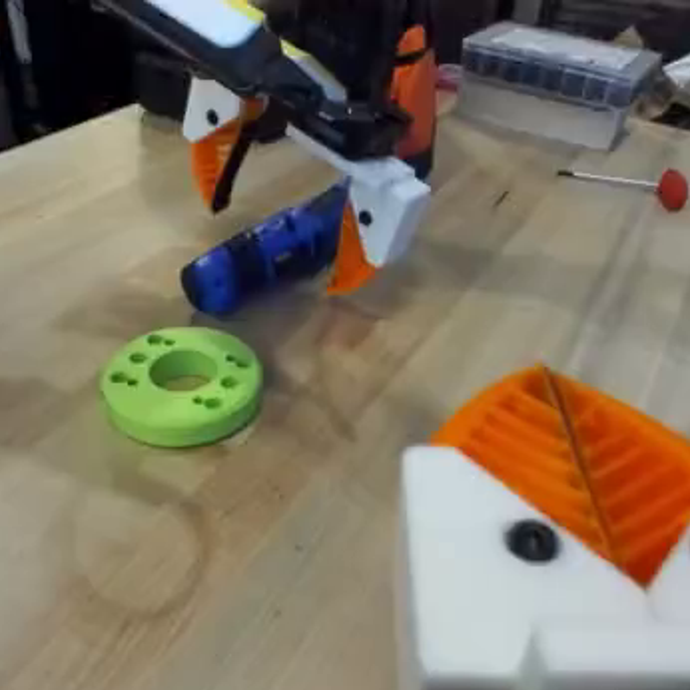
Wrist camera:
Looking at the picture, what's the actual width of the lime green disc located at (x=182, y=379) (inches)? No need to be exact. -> about 3 inches
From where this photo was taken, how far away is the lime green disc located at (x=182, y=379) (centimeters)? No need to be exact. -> about 43 centimeters
